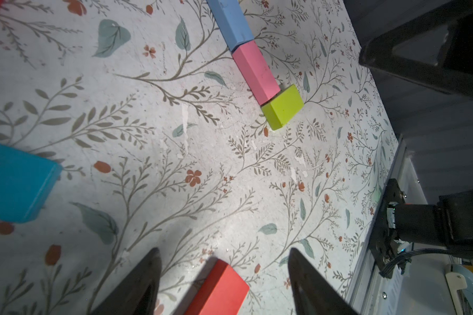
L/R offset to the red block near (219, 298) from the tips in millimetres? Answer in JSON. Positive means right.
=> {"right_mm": -3}
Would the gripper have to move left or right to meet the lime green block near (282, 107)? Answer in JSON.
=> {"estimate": "right"}
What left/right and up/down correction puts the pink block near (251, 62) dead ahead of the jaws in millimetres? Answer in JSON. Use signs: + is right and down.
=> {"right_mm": 29, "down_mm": -87}
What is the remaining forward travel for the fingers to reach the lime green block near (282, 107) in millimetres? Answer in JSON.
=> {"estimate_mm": 143}
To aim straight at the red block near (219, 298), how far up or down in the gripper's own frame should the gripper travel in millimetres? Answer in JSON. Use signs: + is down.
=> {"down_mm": 52}
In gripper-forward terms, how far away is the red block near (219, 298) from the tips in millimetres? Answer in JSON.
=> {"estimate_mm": 7}
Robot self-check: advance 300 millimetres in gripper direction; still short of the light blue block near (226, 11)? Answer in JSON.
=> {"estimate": false}
